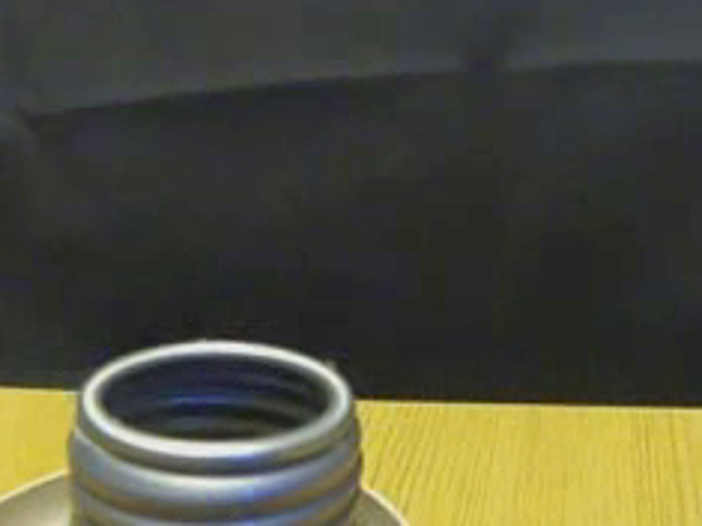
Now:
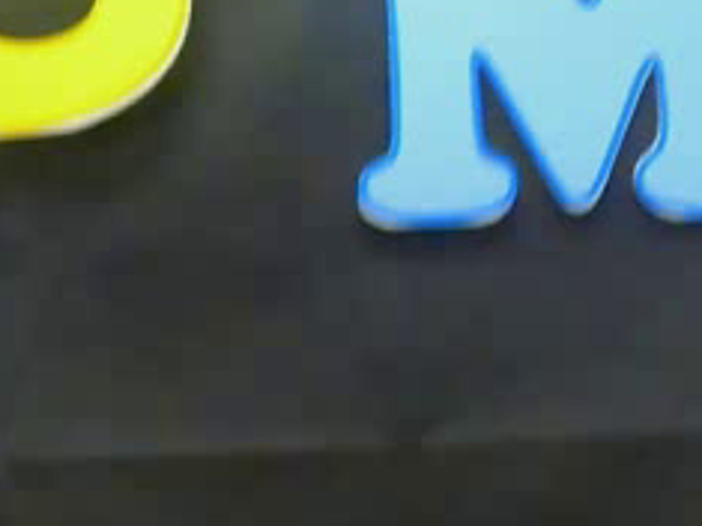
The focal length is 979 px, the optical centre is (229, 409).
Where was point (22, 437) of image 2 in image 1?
[39, 104]
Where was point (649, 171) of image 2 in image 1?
out of view
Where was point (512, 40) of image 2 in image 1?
out of view
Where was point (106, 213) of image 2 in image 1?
out of view
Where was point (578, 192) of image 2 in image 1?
out of view
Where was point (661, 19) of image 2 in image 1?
out of view
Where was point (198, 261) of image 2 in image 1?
out of view
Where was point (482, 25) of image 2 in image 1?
out of view
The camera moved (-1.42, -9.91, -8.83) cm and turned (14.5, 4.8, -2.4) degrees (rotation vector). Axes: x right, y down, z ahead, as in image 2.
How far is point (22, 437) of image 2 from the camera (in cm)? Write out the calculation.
Same point in image 1: (39, 104)
Lens distortion: too large to triangulate
Depth by eye ≈ 70.0 cm
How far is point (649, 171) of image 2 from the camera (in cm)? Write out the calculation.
Same point in image 1: out of view, so can't triangulate
Depth by eye ≈ 58.3 cm
